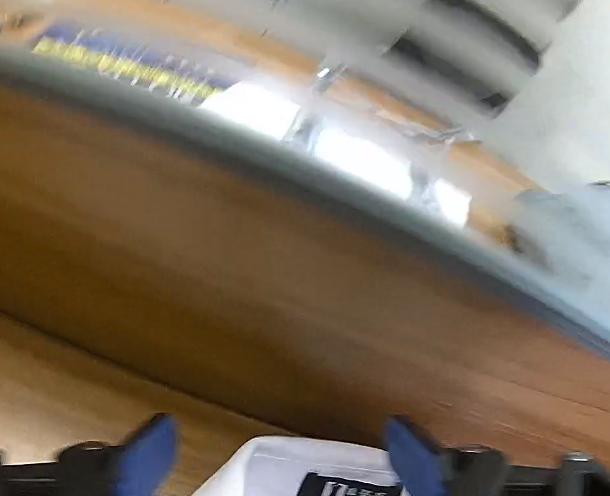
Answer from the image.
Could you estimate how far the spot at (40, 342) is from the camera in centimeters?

21.3 cm.

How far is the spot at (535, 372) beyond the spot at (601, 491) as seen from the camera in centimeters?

13.5 cm.

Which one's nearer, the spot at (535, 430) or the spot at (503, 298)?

The spot at (503, 298).

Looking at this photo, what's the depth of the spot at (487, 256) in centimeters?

17.6 cm.

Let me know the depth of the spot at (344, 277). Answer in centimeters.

18.3 cm.

